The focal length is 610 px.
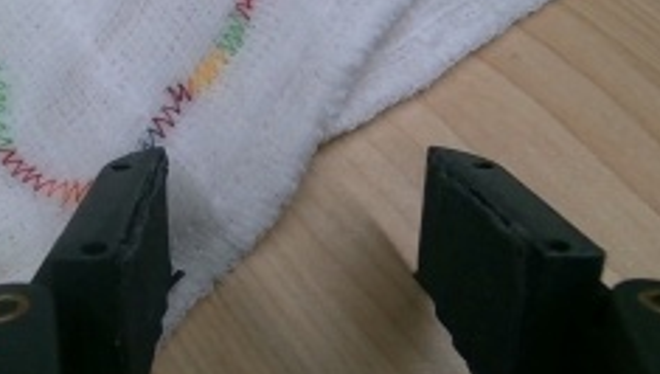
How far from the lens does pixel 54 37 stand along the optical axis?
0.333 ft

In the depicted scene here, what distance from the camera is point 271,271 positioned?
11.2 cm

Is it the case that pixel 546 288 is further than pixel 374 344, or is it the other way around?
pixel 374 344

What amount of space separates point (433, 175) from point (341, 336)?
0.035 meters

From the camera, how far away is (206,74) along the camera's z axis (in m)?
0.119

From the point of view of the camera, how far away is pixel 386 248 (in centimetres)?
11.8

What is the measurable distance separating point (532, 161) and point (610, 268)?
24 millimetres

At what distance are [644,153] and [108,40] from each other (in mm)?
112

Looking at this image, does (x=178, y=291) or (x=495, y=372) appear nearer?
(x=495, y=372)

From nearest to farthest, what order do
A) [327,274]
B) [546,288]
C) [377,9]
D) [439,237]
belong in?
[546,288] < [439,237] < [327,274] < [377,9]

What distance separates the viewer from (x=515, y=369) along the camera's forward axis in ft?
0.241

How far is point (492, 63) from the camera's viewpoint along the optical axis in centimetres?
13.8

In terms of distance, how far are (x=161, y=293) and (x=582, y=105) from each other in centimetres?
9.9

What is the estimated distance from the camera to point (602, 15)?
0.149 m

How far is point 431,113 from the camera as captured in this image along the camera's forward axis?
0.429 ft

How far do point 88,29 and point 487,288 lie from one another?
87 mm

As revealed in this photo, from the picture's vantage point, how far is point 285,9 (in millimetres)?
127

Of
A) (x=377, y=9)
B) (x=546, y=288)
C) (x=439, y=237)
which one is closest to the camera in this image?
(x=546, y=288)

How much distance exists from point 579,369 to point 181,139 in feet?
0.235

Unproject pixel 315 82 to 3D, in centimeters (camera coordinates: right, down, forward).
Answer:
(-0.3, -2.1, 12.3)

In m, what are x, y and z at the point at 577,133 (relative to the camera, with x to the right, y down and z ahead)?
(0.051, -0.011, 0.135)

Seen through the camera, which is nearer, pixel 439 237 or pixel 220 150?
pixel 439 237

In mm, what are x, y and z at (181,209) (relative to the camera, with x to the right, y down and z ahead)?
(-25, 4, 100)
